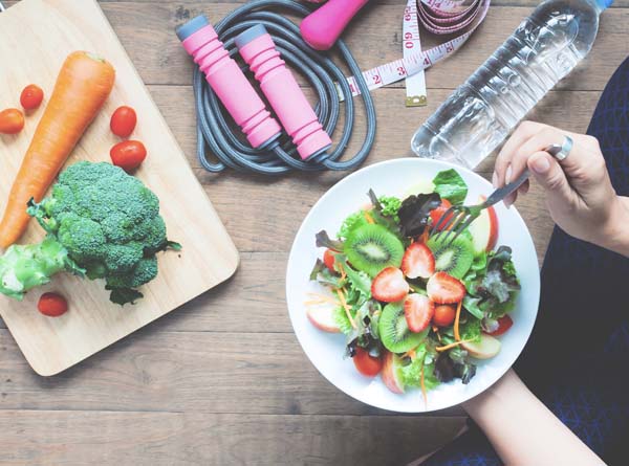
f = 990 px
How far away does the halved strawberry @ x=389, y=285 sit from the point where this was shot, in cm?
The halved strawberry @ x=389, y=285 sits about 93.9 centimetres away.
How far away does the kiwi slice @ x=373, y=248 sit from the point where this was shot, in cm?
The kiwi slice @ x=373, y=248 sits about 95.0 centimetres away.
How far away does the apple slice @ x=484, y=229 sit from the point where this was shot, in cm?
The apple slice @ x=484, y=229 sits about 95.1 centimetres away.
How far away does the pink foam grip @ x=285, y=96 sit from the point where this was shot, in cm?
The pink foam grip @ x=285, y=96 sits about 103.7 centimetres away.
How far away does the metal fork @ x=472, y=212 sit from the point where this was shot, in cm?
The metal fork @ x=472, y=212 sits about 90.6 centimetres away.
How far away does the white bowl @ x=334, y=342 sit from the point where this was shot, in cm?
The white bowl @ x=334, y=342 sits about 98.0 centimetres away.
